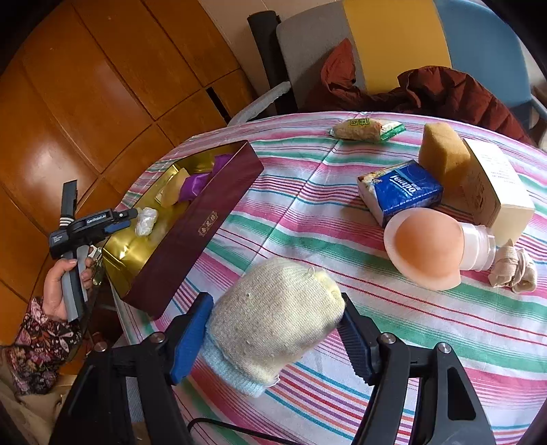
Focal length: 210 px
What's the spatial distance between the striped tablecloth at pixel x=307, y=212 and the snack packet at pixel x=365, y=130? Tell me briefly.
Estimated: 150 mm.
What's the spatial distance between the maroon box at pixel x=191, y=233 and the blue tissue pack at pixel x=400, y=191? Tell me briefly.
Estimated: 222 mm.
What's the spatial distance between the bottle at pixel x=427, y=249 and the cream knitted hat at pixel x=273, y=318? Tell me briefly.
Estimated: 107 mm.
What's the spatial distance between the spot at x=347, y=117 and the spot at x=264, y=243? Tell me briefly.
Estimated: 290 mm.
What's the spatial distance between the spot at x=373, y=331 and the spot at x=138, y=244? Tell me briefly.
Estimated: 442 mm.
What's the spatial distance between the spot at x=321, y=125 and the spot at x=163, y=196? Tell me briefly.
Estimated: 327 mm.
